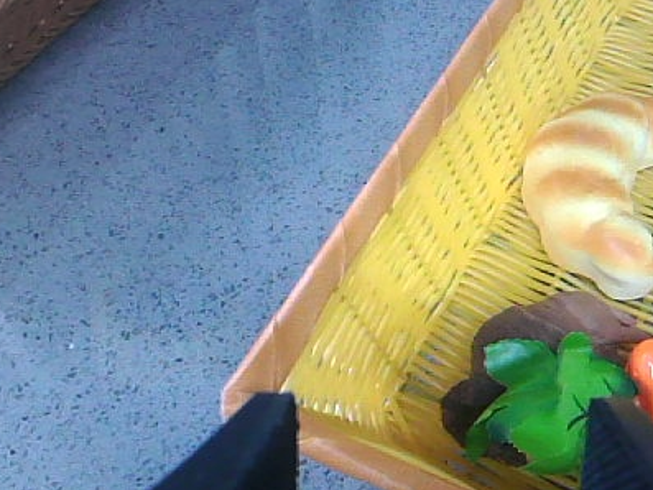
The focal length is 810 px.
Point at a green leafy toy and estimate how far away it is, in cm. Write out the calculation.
Pixel: (551, 387)
Opposite edges: (537, 472), (567, 333)
Span in the image = √((567 − 537)² + (472 − 333)²) = 142 px
True span ≈ 4.6 cm
Distance = focal length × true span / span in the image = 810 × 4.6 / 142 = 26.2 cm
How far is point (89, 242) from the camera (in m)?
0.368
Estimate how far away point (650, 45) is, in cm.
44.0
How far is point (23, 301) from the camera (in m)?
0.349
